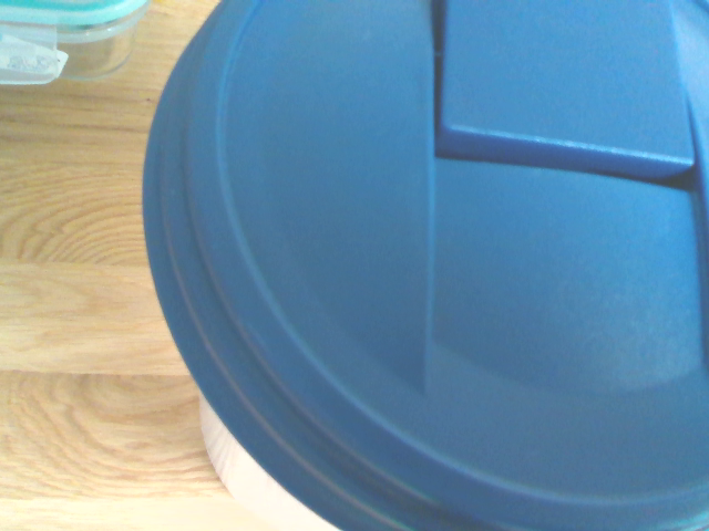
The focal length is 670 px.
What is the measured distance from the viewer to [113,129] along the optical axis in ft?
1.123

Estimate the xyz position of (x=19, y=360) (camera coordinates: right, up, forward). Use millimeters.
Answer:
(-143, -43, 288)

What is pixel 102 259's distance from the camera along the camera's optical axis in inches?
12.41

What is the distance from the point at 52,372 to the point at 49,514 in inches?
2.28

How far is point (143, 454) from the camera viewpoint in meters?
0.287

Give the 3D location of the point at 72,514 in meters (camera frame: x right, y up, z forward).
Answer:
(-0.113, -0.102, 0.271)

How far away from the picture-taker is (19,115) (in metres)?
0.333

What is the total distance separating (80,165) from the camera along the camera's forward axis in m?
0.330

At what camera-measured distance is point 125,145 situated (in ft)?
1.119

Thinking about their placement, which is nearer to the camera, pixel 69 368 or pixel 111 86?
pixel 69 368

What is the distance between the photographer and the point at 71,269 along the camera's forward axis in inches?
12.19

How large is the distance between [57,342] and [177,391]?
0.056m

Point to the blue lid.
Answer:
(465,278)

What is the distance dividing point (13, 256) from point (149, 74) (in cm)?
12.0

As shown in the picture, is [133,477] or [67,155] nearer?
[133,477]

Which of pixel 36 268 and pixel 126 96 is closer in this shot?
pixel 36 268

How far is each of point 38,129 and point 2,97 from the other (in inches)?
0.98

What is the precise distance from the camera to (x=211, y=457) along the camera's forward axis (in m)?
0.285
